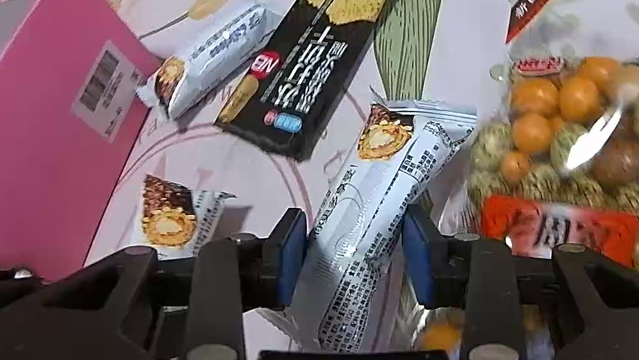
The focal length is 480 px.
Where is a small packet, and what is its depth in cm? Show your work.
Position in the image: (203, 64)
Edges: (152, 107), (268, 6)
Span in the image = √((268 − 152)² + (107 − 6)²) = 154 px
Physical span ≈ 9.2 cm
Distance = focal length × physical span ÷ span in the image = 480 × 9.2 ÷ 154 = 28.7 cm
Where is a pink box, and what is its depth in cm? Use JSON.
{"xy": [32, 165], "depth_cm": 21.1}
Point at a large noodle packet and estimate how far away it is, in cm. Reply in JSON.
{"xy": [406, 142], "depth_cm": 14.5}
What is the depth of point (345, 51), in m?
0.240
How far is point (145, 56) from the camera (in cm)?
28.8
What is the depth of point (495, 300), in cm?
7.2
